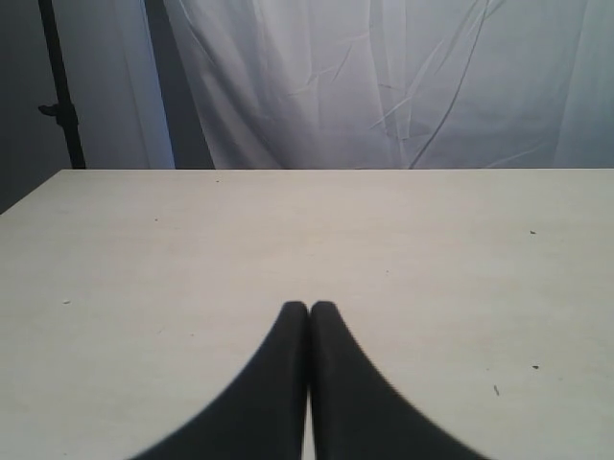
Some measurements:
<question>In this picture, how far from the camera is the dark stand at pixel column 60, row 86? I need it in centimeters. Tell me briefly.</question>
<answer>76.0 cm from the camera.</answer>
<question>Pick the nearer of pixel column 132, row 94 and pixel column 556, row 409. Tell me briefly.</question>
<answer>Pixel column 556, row 409, by the look of it.</answer>
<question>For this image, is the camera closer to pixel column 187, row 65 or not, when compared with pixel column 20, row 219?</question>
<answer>no</answer>
